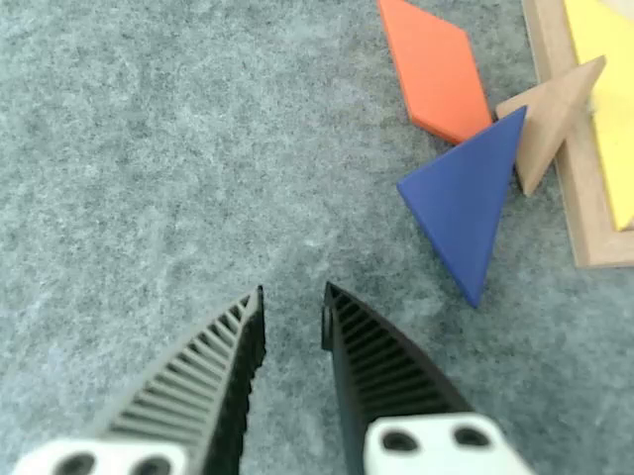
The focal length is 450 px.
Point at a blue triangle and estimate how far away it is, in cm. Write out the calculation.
Pixel: (454, 195)
Opposite edges: (400, 182), (502, 207)
Apparent size = sqrt((502 - 400)^2 + (207 - 182)^2) = 105 px
Physical size ≈ 3.3 cm
Depth = focal length * physical size / apparent size = 450 * 3.3 / 105 = 14.1 cm
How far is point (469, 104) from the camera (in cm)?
15.4
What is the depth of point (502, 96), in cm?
16.5
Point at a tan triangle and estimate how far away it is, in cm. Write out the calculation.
Pixel: (556, 103)
Opposite edges: (515, 96), (569, 128)
Apparent size = sqrt((569 - 515)^2 + (128 - 96)^2) = 63 px
Physical size ≈ 2.1 cm
Depth = focal length * physical size / apparent size = 450 * 2.1 / 63 = 15.0 cm
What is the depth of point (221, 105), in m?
0.168
